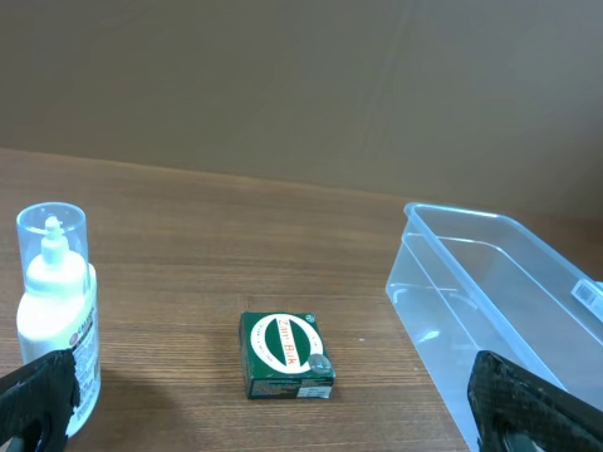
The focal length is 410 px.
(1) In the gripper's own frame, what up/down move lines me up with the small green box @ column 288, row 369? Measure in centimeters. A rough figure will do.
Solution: It's 14 cm down.
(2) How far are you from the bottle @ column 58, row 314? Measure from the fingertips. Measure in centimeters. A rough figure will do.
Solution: Looks like 14 cm.
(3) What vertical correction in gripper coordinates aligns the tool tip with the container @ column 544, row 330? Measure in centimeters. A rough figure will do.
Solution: It's 18 cm down in the gripper's frame.
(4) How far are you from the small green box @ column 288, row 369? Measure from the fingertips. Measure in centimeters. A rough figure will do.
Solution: Looks like 20 cm.
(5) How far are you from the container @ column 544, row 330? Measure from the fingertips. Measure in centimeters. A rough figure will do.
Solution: Looks like 38 cm.
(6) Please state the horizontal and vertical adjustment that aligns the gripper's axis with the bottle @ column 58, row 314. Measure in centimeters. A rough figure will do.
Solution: Go 10 cm left and 5 cm down.
